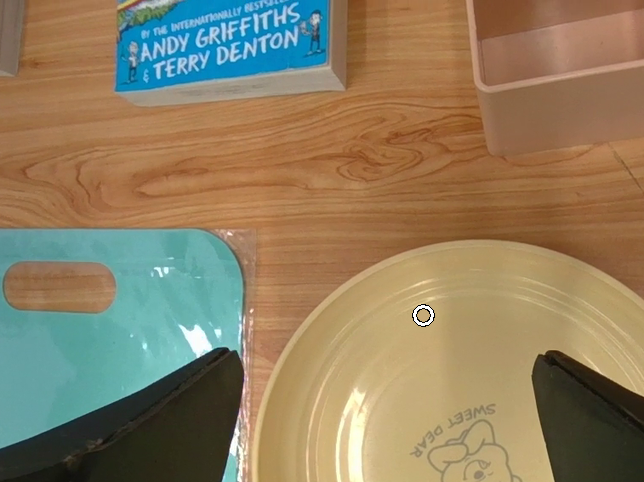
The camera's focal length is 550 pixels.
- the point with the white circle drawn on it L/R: Right.
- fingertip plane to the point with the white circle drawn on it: 8.1 cm.
